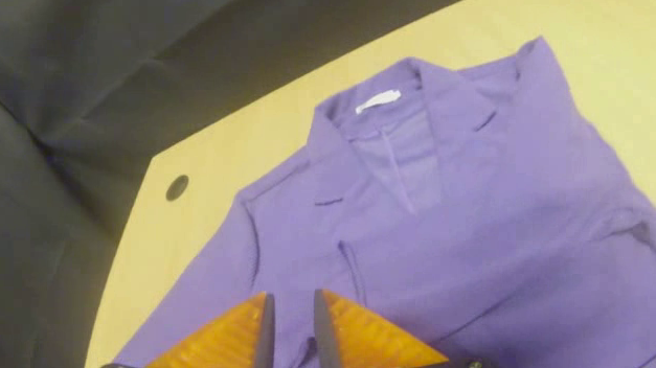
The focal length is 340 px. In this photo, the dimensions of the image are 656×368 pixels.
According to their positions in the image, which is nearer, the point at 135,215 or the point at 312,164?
the point at 312,164

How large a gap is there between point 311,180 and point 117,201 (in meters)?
0.666

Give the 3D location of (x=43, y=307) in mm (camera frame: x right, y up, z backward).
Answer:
(-917, -533, -758)

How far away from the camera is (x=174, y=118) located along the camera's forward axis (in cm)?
60.1

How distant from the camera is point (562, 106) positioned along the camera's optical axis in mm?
223

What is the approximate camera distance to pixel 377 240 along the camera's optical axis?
0.860 feet

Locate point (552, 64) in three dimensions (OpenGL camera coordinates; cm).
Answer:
(21.3, 11.2, -24.1)

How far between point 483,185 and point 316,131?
220 mm

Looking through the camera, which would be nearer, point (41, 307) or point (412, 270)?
point (412, 270)

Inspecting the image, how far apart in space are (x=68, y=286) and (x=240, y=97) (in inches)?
39.61

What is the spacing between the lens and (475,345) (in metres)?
0.177

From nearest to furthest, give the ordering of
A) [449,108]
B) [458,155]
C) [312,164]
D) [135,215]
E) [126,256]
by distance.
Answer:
[458,155] < [449,108] < [312,164] < [126,256] < [135,215]

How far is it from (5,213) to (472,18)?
1229mm

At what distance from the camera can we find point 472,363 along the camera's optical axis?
83mm

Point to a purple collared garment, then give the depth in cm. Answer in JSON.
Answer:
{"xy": [449, 216], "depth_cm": 24.0}

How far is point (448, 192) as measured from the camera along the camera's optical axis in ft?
0.838

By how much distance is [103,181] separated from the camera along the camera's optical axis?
0.711 m

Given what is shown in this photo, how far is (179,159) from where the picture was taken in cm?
59.5
